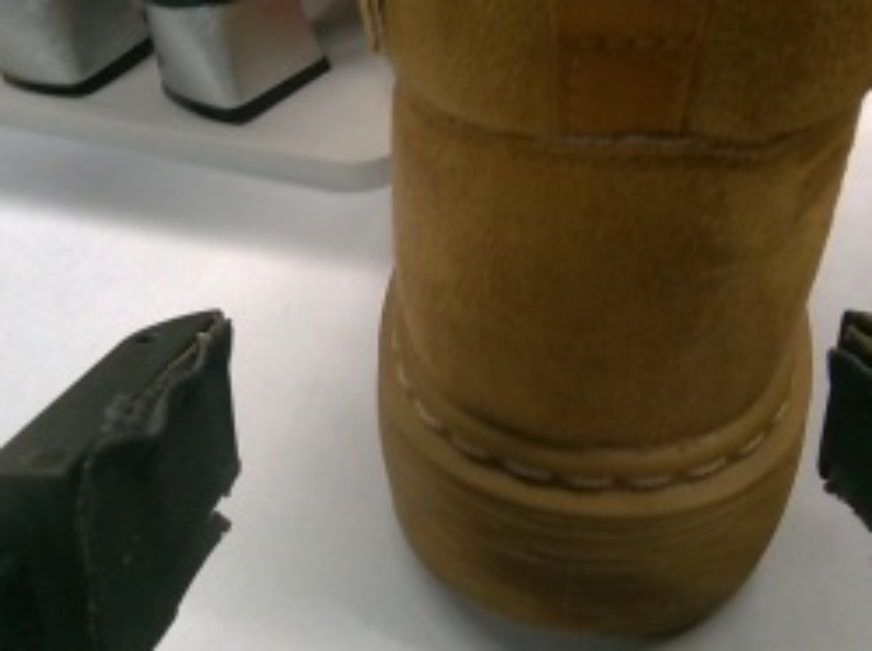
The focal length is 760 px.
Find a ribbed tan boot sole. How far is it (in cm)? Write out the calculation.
Pixel: (607, 544)
Edges: (386, 458), (788, 485)
Span in the image = √((788 − 386)² + (485 − 458)²) = 403 px
Actual span ≈ 7.2 cm
Distance = focal length × actual span / span in the image = 760 × 7.2 / 403 = 13.6 cm
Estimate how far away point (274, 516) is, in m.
0.179
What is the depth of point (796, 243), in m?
0.105
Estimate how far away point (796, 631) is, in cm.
15.0
